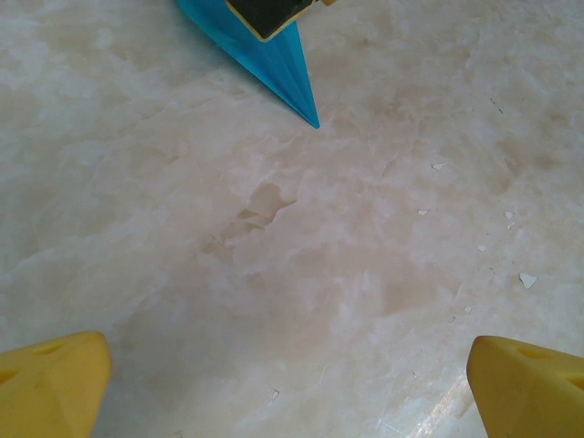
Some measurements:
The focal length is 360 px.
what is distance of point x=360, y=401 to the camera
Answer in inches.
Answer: 8.8 in
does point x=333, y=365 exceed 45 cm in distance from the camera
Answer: no
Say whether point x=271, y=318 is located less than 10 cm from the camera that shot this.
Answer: no
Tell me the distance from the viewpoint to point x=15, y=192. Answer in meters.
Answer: 0.237 m
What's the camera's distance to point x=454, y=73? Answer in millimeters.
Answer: 372 mm
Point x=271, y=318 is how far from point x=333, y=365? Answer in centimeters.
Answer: 4.9 cm
